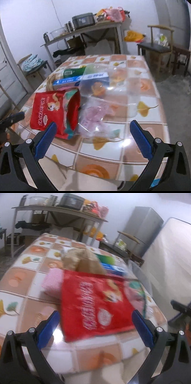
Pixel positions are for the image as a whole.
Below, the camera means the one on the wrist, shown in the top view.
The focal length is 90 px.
Measure the big red snack bag at pixel (49,111) to the green packet at pixel (73,72), straight line. Report lengths in centimetres. Just the number.
18.7

Measure the long bench at pixel (87,29) to the tiled table at pixel (142,91), straight line. Report lengths in centimetres. Just the number.
93.2

Measure point (144,128) to point (57,33), straight line. Report lengths in centimetres. Just the number.
152.1

Measure point (57,117) to point (150,91), straight line. Report lengths in centimetres. Just the number.
29.2

Measure point (138,53) to point (33,81), straight line. Report lengths in centimetres. Just the number.
174.3

closer one? the green packet at pixel (73,72) / the long bench at pixel (87,29)
green packet

Looking at this photo, what's the depth of point (57,33)? Report lengths in centimetres. Just the number.
106.2

